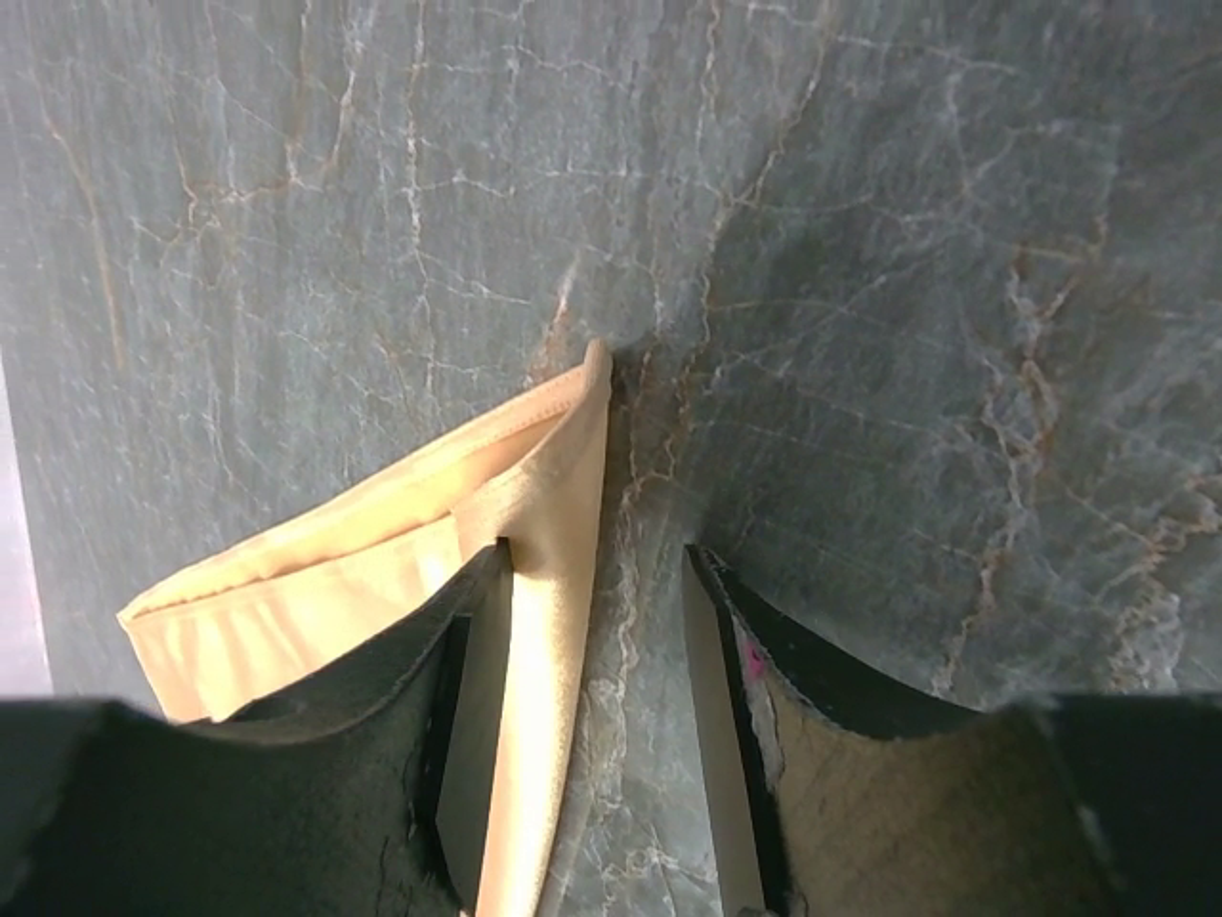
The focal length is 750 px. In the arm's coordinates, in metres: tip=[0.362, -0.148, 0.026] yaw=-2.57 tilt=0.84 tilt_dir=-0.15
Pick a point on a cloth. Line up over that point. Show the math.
Cloth: at (252, 619)
Going straight down, the gripper lands at: (645, 538)
Error right in the image ≈ -0.212 m
Error up in the image ≈ -0.105 m
Image right, in the arm's axes = (cos(yaw), sin(yaw)) = (cos(-2.57), sin(-2.57)) = (-0.841, -0.541)
Image up, in the arm's axes = (-sin(yaw), cos(yaw)) = (0.541, -0.841)
Move = error right · image right + error up · image up = -0.212 · (-0.841, -0.541) + (-0.105) · (0.541, -0.841) = (0.121, 0.203) m
New position = tip + move = (0.362, -0.148) + (0.121, 0.203) = (0.483, 0.055) m
Distance to move = √(0.121² + 0.203²) = 0.236 m
Lined up before moving (within 0.02 m)? 0.236 ≥ 0.02, so no
